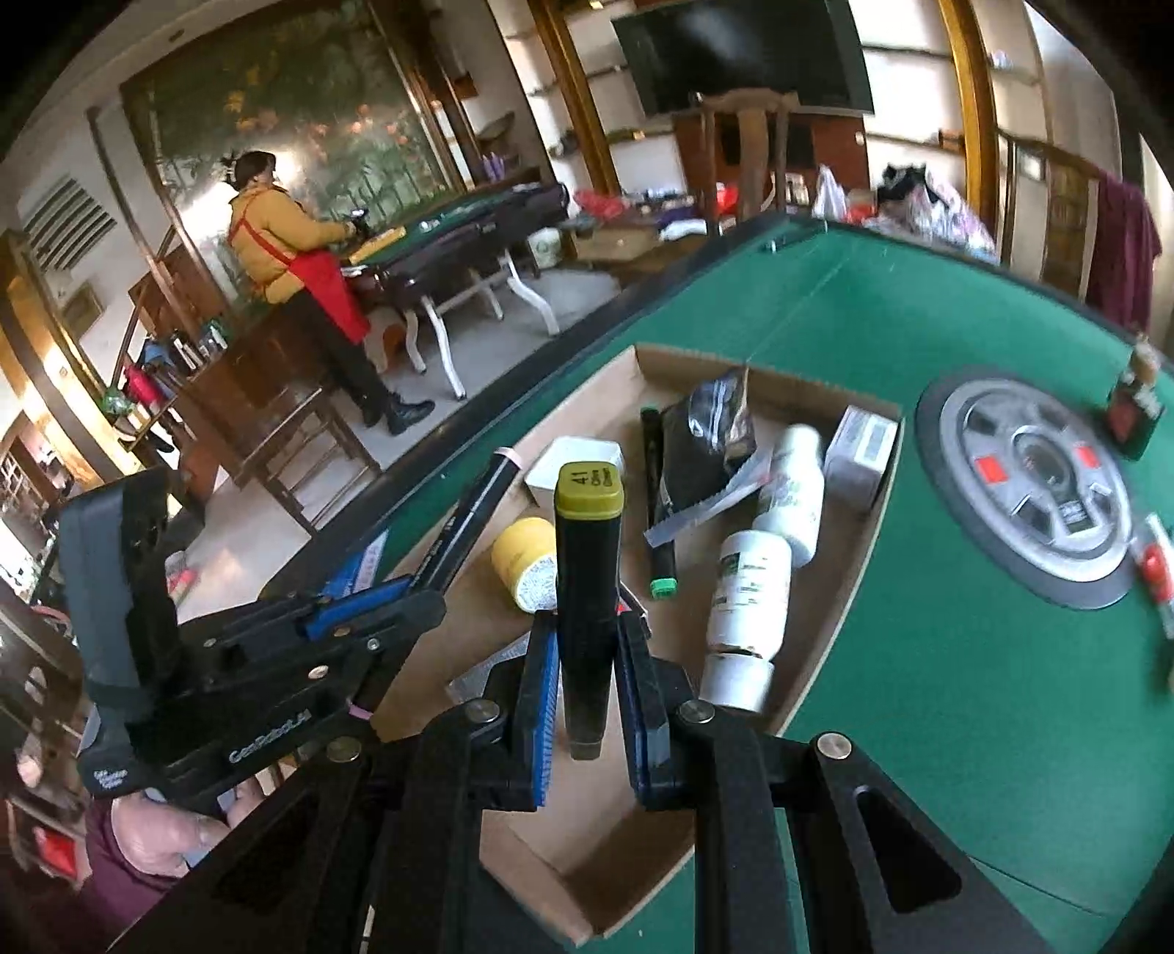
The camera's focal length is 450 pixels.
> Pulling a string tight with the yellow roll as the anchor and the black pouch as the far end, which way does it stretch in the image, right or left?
right
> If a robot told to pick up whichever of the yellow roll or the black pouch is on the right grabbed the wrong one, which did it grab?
the yellow roll
